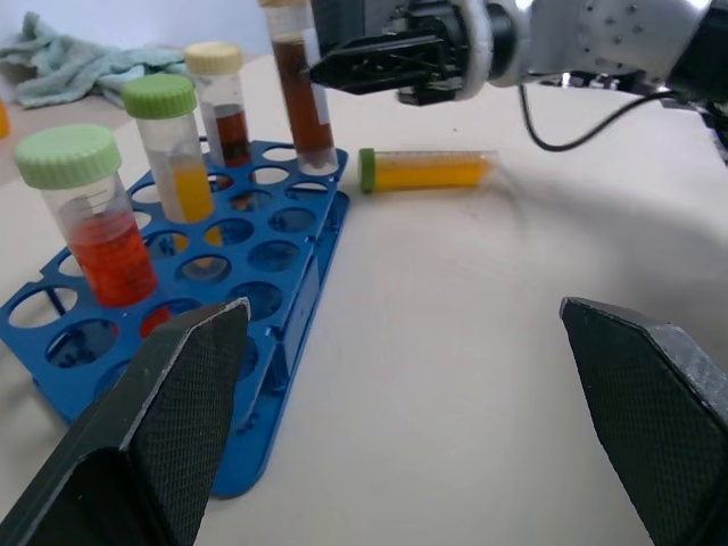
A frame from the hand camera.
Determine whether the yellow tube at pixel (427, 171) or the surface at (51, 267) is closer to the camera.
surface at (51, 267)
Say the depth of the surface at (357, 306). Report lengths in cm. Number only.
27.0
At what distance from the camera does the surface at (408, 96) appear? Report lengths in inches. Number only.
11.7
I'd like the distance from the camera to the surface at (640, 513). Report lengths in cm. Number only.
7.5
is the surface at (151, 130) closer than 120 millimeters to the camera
no
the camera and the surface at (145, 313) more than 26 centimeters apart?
no
